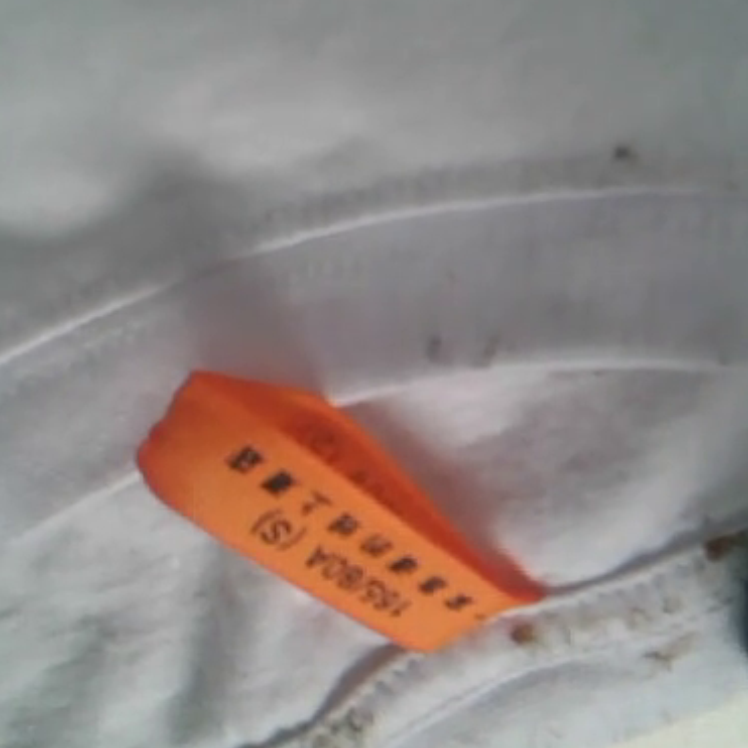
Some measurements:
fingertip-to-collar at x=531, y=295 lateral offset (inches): 0.6 to the right
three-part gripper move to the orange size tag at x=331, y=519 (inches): 0.1 to the left, then 0.6 up, then 0.5 back
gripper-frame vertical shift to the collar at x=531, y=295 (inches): 1.6 up
